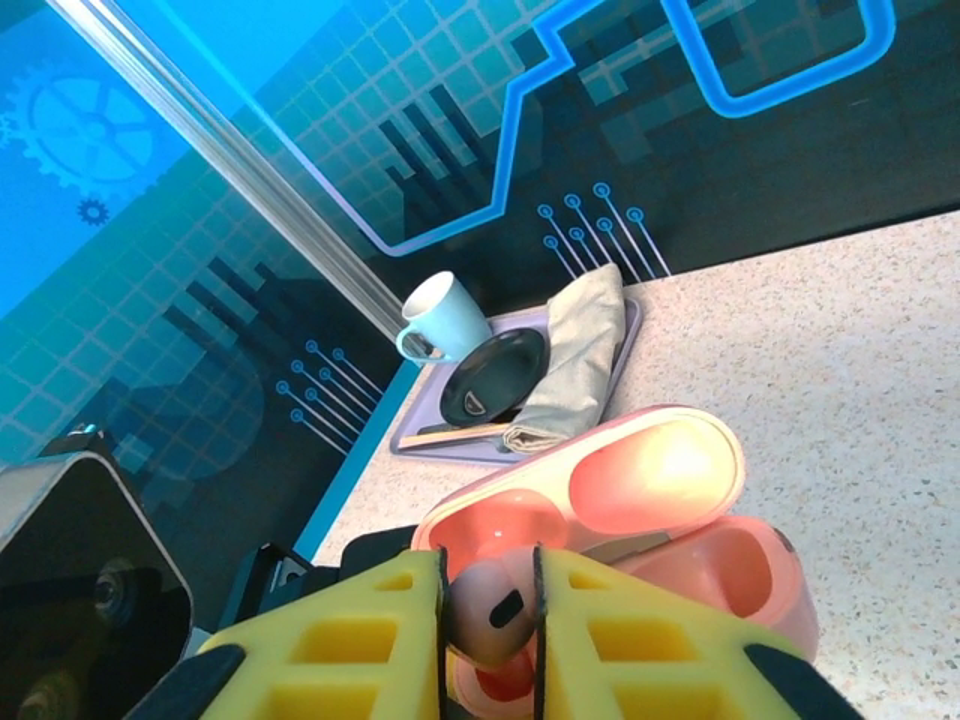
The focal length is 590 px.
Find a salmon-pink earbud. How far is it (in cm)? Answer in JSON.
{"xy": [491, 603], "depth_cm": 8.3}
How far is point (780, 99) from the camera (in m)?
0.47
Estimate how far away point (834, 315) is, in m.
0.48
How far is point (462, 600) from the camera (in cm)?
8.3
